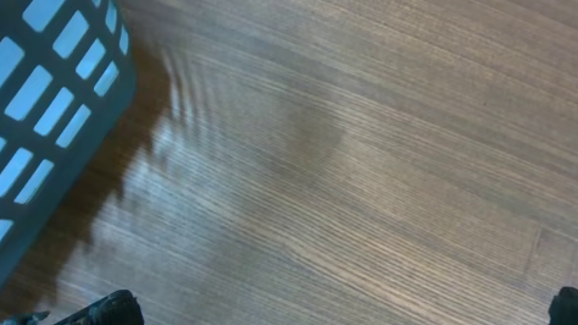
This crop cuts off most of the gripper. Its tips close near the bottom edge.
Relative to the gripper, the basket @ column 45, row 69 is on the left.
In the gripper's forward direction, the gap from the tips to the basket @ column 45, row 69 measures 11.7 cm.
